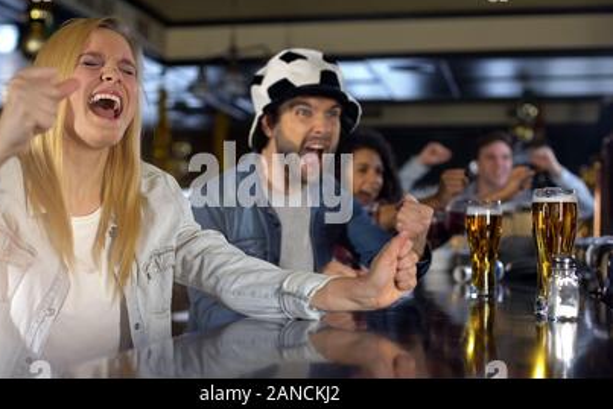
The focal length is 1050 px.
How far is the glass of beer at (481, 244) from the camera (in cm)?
182.4
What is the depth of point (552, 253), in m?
1.493
